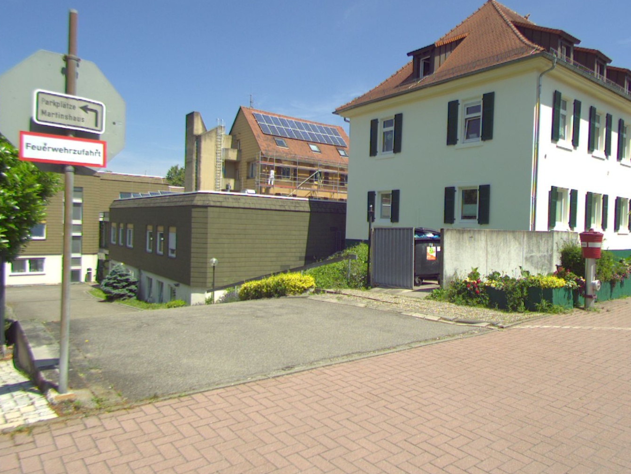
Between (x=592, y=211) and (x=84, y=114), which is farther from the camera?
(x=592, y=211)

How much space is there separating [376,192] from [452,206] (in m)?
4.94

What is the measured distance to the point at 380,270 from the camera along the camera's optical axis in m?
11.9

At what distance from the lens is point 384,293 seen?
34.9ft

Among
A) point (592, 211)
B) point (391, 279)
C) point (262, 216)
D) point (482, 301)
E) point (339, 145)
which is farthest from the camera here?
point (339, 145)

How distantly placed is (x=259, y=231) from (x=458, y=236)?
1543 centimetres

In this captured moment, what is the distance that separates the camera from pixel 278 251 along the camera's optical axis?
25372mm

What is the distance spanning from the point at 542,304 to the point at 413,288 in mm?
3506

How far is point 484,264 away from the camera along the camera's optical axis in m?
11.1

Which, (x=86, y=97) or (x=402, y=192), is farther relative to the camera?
(x=402, y=192)

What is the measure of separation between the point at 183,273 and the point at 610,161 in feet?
69.8

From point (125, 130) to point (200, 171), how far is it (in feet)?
144

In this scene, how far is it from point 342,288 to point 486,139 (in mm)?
10350

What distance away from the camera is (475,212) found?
19262 mm

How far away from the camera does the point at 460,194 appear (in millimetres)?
19710

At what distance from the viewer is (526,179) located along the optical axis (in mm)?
17147

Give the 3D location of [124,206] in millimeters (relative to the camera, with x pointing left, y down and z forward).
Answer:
(13516, -2061, 33945)

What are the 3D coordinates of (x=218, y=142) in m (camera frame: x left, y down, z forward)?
(9.67, -9.14, 47.46)

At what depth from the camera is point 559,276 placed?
8273 mm

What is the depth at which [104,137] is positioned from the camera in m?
4.05

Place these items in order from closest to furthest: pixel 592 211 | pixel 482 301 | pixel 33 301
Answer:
pixel 482 301 < pixel 592 211 < pixel 33 301

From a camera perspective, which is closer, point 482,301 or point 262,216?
point 482,301

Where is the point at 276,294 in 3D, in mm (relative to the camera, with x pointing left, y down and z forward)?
(1001, 1419, 12074)
